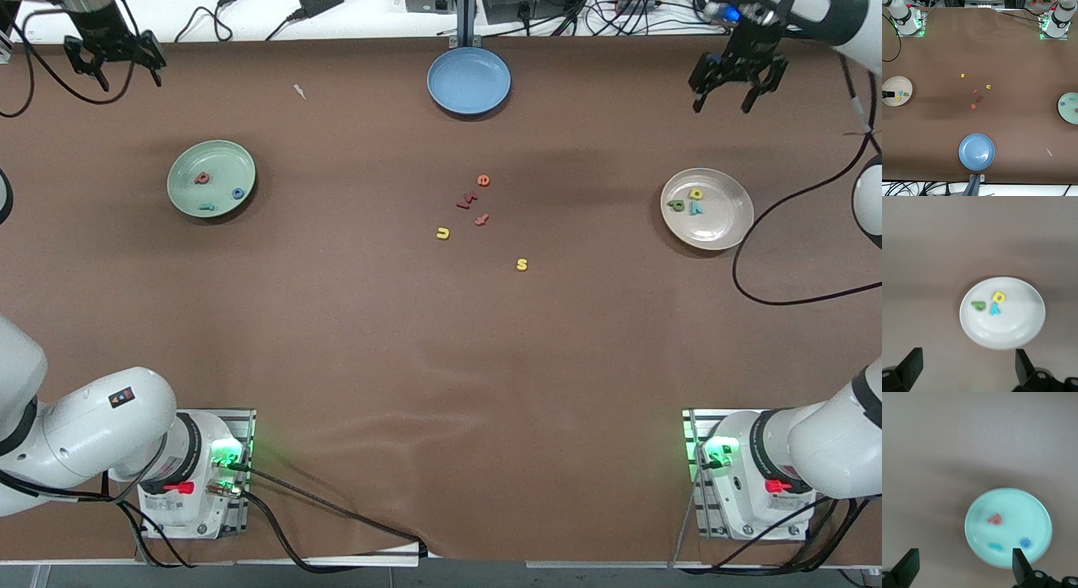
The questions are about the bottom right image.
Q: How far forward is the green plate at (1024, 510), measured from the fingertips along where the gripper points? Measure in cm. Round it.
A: 21 cm.
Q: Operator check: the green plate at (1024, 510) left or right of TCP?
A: Right.
